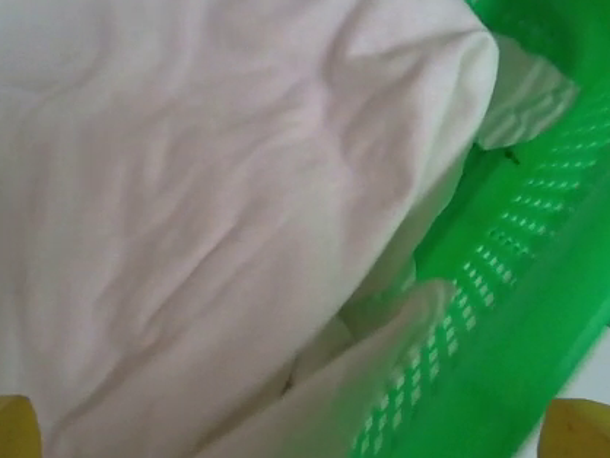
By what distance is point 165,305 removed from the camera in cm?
16.8

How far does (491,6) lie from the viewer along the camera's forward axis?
230 millimetres

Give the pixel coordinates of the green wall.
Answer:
(577, 155)

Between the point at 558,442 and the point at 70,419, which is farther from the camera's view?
the point at 70,419

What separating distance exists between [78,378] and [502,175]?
15.5cm

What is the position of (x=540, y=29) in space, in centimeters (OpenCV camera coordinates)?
(9.1, -7.8, 22.5)

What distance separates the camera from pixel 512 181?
20.5cm

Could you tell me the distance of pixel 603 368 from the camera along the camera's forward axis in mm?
195

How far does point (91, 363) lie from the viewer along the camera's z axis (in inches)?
6.47

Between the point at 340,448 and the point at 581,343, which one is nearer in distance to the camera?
the point at 581,343

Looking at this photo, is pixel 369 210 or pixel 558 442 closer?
pixel 558 442

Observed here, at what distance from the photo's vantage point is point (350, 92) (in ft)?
0.594

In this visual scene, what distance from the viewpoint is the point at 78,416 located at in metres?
0.161

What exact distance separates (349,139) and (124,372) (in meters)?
0.096

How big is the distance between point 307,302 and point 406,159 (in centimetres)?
5.0

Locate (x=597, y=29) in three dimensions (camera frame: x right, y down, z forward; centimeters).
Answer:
(10.6, -7.2, 21.0)

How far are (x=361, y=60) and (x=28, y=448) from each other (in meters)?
0.141

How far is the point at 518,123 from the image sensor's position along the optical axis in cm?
21.4
